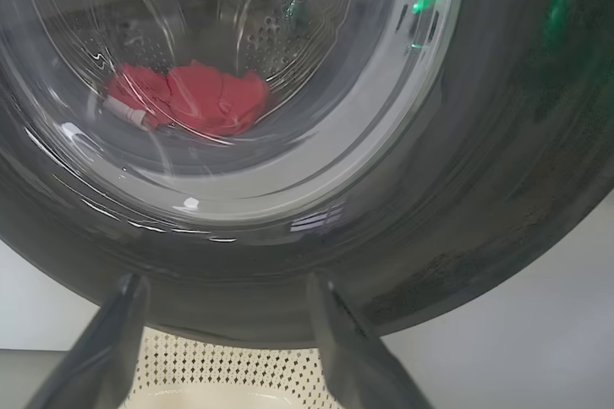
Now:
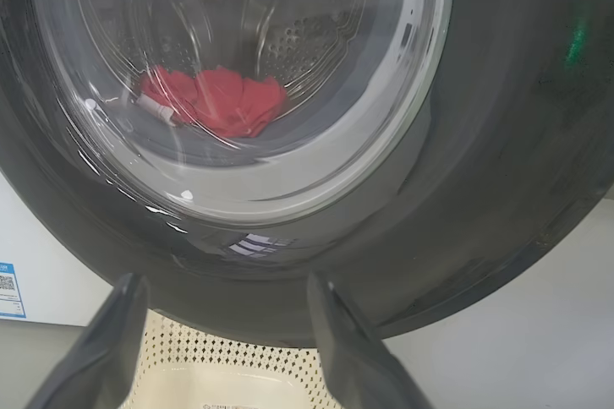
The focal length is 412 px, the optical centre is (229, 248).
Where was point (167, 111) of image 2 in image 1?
[138, 113]
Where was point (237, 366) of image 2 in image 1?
[230, 384]
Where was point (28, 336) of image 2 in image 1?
[0, 365]
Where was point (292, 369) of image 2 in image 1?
[289, 383]
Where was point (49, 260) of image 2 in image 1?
[16, 284]
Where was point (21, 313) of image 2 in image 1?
out of view
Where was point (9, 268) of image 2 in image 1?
out of view
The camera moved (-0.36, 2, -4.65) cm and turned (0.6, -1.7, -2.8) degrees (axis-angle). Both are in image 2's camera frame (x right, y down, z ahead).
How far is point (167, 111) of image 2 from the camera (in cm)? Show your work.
In image 1: (138, 113)
Lens distortion: small
Corrected for the turn = (138, 113) rotated by (-0.6, 1.7, 2.8) degrees = (158, 115)
Shift in x = 158 - 167 = -9 px, too small to triangulate
Depth by eye ≈ 46.6 cm
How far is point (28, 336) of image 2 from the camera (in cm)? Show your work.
In image 1: (0, 365)
Lens distortion: small
Corrected for the turn = (0, 365) rotated by (-0.6, 1.7, 2.8) degrees = (10, 357)
Shift in y = 357 - 336 = 21 px
Pixels from centre = 357 - 248 = 109 px
Depth = (focal length · move down - pixels from centre · move ahead) / shift = (412 · 2 - 109 · (-4.65)) / 21 = (824 - (-506.85)) / 21 = 1330.85 / 21 = 63.4 cm
